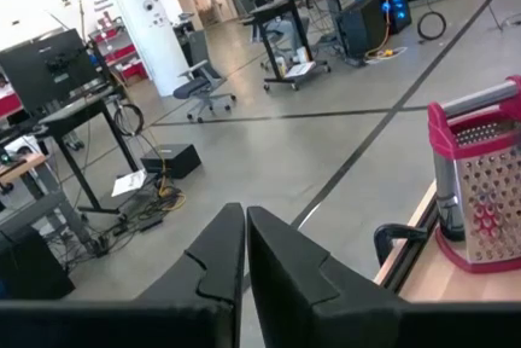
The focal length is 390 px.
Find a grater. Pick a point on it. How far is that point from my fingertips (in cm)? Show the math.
Where the fingertips would meet: pixel (244, 220), depth ≈ 11.0 cm
Grater: pixel (501, 233), depth ≈ 51.7 cm
Ahead = object depth − fingertip depth = 51.7 − 11.0 = 40.7 cm
Right of the fingertips ≈ 38.2 cm
Down from the fingertips ≈ 9.0 cm
Total distance = √(ahead² + right² + down²) = √(40.7² + 38.2² + 9.0²) = 56.5 cm
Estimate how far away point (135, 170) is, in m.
3.618
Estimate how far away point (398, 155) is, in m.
2.442
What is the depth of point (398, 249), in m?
0.618
